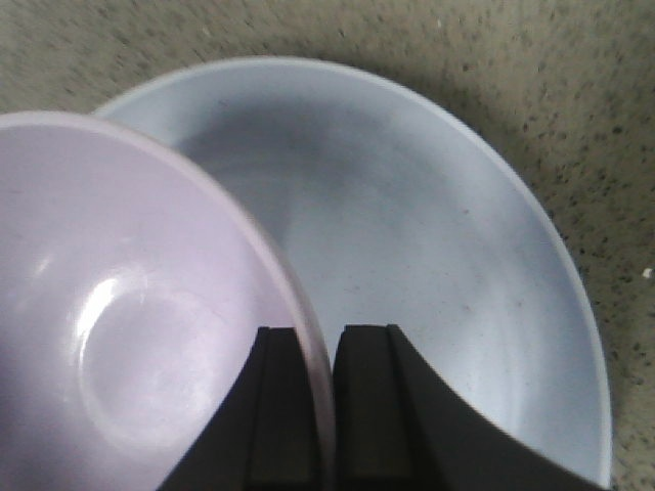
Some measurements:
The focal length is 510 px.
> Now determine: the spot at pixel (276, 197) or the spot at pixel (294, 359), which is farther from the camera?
Farther: the spot at pixel (276, 197)
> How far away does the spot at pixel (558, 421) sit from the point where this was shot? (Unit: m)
Depth: 0.157 m.
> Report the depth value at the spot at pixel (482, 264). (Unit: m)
I'd say 0.173 m.
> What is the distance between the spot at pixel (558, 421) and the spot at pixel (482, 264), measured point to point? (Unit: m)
roughly 0.053 m
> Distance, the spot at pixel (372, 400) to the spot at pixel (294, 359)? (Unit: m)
Just about 0.017 m.
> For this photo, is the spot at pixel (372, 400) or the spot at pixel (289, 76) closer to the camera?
The spot at pixel (372, 400), I think.
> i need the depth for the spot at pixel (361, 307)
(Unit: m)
Around 0.181 m.
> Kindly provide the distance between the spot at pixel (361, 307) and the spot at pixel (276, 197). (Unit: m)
Straight line: 0.052 m.
